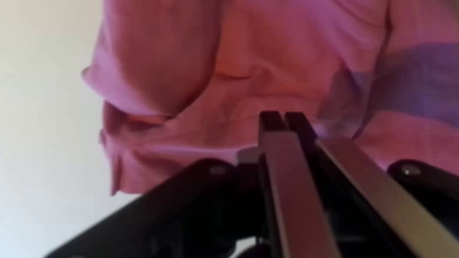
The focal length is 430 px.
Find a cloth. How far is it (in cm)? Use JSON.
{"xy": [261, 19], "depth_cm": 21.2}
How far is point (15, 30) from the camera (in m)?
0.31
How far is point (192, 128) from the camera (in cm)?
21.8
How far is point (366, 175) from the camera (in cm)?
11.1
